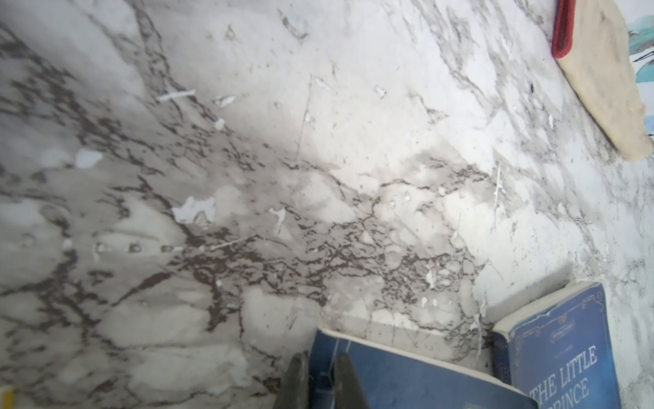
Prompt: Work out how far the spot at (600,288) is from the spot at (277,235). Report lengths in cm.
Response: 27.9

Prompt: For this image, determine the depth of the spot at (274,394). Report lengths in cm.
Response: 9.0

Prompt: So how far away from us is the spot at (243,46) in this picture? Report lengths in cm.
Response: 9.4

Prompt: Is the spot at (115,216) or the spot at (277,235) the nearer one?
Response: spot at (115,216)

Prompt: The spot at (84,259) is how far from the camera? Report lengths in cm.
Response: 6.5

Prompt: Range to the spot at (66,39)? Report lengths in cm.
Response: 6.8

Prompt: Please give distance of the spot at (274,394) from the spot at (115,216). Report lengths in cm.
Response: 7.6

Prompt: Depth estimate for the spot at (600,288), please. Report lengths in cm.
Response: 22.0

